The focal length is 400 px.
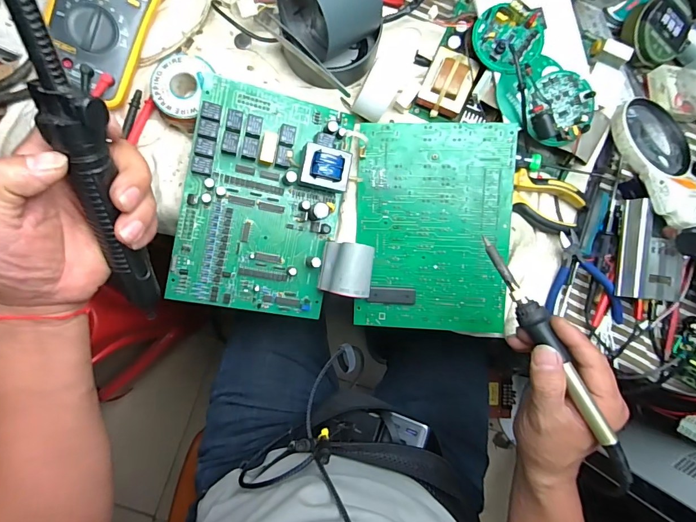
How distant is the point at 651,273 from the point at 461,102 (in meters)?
0.267

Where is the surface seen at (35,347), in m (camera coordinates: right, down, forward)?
(-0.215, 0.060, 0.266)

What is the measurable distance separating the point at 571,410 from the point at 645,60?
0.396 m

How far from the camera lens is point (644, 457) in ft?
2.321

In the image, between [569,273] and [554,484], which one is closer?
[554,484]

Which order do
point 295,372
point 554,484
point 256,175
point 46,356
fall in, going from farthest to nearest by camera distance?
1. point 295,372
2. point 256,175
3. point 554,484
4. point 46,356

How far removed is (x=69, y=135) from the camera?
214 millimetres

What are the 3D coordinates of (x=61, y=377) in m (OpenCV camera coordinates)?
(-0.209, 0.085, 0.282)

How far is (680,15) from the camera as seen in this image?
42.7 cm

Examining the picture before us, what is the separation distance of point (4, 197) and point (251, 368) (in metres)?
0.385

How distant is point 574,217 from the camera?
0.442 meters

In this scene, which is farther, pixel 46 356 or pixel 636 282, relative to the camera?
pixel 636 282

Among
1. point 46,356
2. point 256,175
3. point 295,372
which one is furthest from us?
point 295,372

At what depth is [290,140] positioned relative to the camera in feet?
1.318

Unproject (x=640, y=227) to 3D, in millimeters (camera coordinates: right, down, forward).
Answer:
(301, -34, 414)

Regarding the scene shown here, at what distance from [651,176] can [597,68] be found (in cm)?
12.7

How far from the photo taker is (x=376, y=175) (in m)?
0.422

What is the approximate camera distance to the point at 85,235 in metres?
0.269

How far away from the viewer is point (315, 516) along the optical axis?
1.103ft

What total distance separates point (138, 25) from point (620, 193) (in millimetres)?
557

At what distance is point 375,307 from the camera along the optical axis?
438 millimetres

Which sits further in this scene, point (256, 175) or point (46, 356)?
point (256, 175)

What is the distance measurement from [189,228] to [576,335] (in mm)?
358
